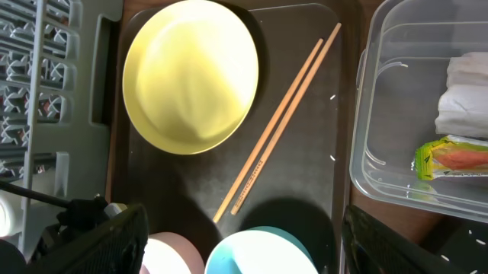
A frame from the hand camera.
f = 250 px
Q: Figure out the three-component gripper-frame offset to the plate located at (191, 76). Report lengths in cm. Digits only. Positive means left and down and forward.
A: [6.6, -0.9, 24.5]
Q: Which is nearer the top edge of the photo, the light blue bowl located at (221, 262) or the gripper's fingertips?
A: the gripper's fingertips
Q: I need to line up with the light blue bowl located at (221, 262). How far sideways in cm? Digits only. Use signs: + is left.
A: 2.3
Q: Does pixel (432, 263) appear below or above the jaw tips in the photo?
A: below
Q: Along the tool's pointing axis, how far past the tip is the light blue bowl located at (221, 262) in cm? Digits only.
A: 11.6
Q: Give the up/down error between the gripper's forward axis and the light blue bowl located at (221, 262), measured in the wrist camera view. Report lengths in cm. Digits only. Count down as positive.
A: 16.8
